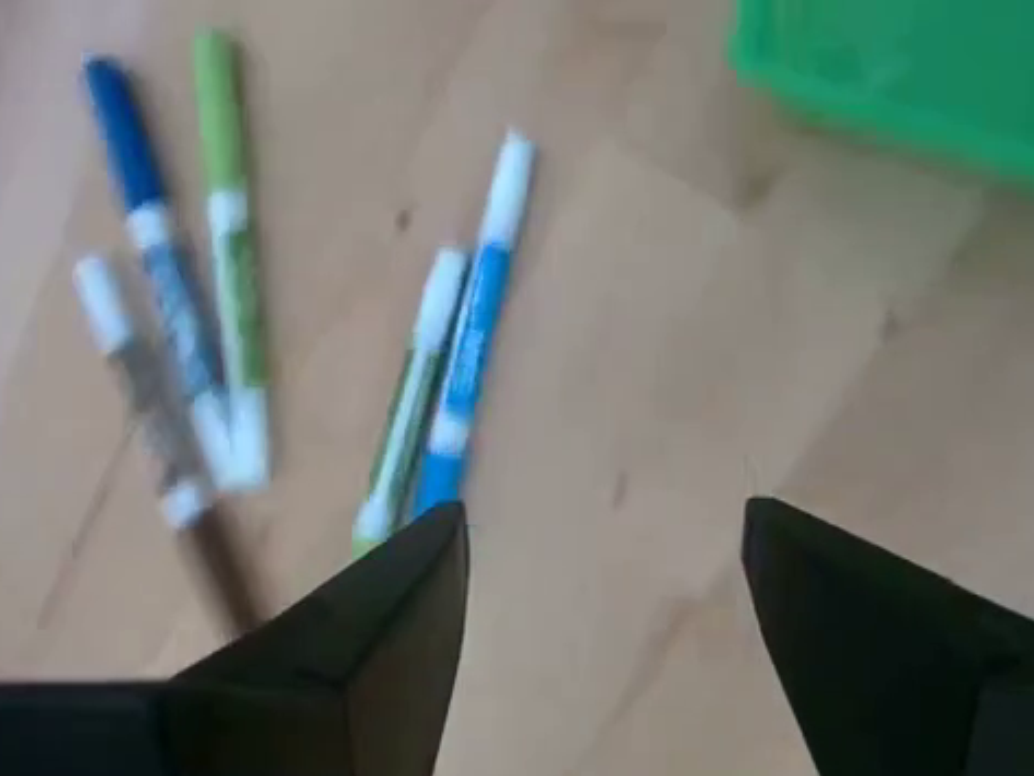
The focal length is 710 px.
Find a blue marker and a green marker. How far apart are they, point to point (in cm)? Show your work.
Blue marker: pixel (189, 335), depth: about 20.1 cm
Green marker: pixel (213, 51), depth: about 19.7 cm
Difference across the image: about 8.0 cm
Depth difference = 20.1 - 19.7 = 0.4 cm
Total distance = sqrt(difference across the image^2 + depth difference^2) = sqrt(8.0^2 + 0.4^2) = 8.0 cm
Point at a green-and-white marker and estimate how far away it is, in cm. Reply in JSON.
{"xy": [427, 348], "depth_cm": 19.7}
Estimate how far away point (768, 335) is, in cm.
18.6
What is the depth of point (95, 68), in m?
0.198
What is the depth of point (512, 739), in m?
0.217
